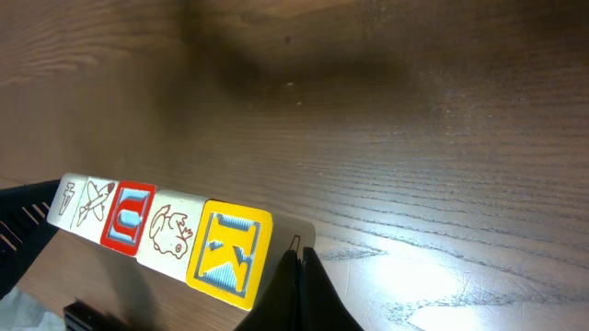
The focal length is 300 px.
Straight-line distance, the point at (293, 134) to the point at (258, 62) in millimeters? 70 millimeters
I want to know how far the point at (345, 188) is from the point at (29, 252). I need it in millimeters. 199 millimeters
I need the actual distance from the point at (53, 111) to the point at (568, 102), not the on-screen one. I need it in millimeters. 613 millimeters
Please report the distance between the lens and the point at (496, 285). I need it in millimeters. 181 millimeters
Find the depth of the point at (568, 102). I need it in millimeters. 153 millimeters
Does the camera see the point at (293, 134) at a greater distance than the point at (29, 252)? Yes
